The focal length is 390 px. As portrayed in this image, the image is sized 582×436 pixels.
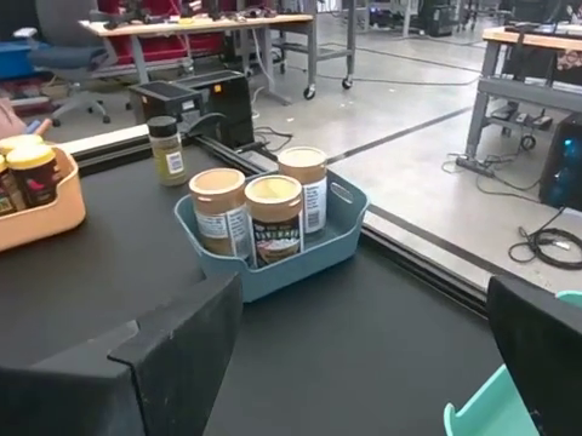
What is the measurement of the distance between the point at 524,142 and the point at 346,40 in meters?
2.673

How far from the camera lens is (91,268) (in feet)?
1.647

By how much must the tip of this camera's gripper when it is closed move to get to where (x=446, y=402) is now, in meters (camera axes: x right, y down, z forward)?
(0.110, 0.139, 0.212)

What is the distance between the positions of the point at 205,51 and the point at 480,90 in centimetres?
312.6

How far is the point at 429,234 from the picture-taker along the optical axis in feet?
6.548

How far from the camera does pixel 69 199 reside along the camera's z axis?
550 mm

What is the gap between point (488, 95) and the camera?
8.088ft

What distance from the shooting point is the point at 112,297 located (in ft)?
1.499

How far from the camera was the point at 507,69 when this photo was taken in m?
2.315

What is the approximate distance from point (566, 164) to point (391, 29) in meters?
4.852

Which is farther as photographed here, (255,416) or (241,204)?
(241,204)

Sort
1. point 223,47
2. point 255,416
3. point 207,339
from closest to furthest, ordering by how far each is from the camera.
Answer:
1. point 207,339
2. point 255,416
3. point 223,47

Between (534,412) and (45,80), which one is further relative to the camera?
(45,80)

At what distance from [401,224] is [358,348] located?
1800 millimetres

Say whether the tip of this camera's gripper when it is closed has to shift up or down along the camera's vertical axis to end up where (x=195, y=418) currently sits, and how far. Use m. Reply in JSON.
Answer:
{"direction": "down", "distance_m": 0.021}

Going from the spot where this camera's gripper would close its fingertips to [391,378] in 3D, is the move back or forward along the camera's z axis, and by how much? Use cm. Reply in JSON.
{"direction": "forward", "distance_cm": 23.6}

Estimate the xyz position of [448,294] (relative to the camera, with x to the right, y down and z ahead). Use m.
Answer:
(0.177, 0.087, 0.424)

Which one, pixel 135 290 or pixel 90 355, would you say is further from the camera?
pixel 135 290

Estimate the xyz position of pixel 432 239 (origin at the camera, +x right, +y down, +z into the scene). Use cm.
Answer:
(72.9, 10.9, 195.2)

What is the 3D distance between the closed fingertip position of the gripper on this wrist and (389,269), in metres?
0.376

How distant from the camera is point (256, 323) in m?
0.410

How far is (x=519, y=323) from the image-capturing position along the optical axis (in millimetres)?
85

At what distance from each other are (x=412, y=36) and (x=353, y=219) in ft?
21.006

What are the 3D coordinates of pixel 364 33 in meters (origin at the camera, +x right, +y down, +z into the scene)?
(1.161, -2.904, 6.050)

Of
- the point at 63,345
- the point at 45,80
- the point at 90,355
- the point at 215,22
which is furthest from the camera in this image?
the point at 45,80

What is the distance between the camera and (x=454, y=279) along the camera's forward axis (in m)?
0.426

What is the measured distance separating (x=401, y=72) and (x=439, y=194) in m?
3.129
